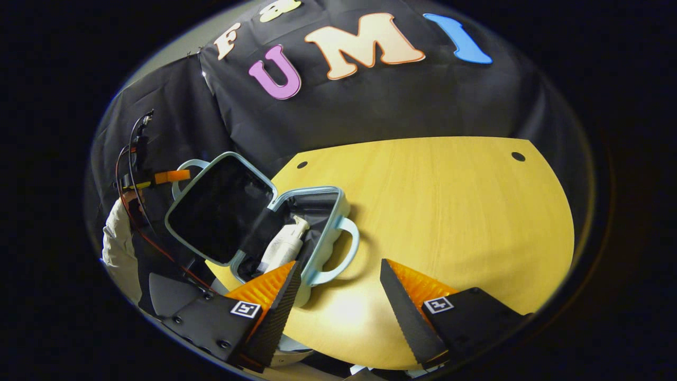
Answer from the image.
How far away from the viewer does the spot at (467, 187) sit, in cm? Round it. Number only.
35
How far away from the viewer does the spot at (224, 210) sit, in cm? Round it. Number only.
36
How far away from the viewer does the spot at (318, 80) sit, in cm? Round it. Number only.
56
How far away from the viewer does the spot at (401, 78) sit, in cm? Round it. Number only.
45
